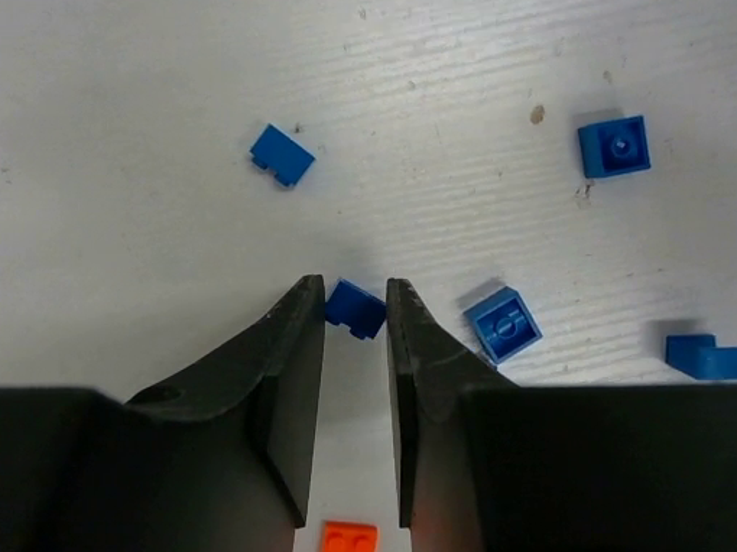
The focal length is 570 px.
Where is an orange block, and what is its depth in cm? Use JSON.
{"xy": [348, 545], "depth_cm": 16.8}
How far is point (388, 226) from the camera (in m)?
0.17
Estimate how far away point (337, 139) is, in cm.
16.2
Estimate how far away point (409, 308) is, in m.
0.12
